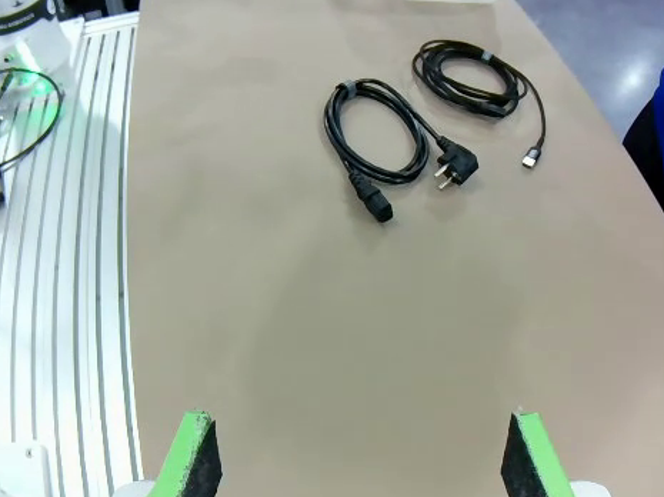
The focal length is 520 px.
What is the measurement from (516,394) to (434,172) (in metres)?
0.246

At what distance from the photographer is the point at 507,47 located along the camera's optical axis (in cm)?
68.0

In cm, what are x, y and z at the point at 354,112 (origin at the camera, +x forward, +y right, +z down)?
(57.2, 2.5, -15.6)

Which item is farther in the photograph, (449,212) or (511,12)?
(511,12)

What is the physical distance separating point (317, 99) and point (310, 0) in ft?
0.758

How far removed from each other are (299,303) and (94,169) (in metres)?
0.443

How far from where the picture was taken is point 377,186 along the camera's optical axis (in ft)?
1.595

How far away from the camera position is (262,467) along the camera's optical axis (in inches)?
14.23

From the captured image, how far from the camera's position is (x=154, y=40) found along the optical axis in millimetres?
635

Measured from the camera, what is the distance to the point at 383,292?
45.0 centimetres

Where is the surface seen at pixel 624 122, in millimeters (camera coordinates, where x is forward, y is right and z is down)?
(2035, 1320, -603)

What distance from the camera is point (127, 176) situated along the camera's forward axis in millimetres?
504

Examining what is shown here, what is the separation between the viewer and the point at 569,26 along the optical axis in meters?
2.448

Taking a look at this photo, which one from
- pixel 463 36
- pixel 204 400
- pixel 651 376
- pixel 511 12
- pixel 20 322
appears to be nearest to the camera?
pixel 204 400

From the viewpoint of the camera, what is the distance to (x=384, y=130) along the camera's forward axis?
559mm

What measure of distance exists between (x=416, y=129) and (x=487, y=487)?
0.373 metres

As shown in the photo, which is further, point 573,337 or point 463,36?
point 463,36

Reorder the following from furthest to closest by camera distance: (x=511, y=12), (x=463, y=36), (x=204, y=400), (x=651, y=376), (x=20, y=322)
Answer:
(x=511, y=12) > (x=463, y=36) > (x=20, y=322) > (x=651, y=376) > (x=204, y=400)

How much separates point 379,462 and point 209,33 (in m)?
0.571

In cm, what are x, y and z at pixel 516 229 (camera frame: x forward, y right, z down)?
(49.9, 18.6, -2.2)

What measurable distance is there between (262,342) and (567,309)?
286mm

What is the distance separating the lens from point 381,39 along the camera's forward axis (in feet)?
2.158
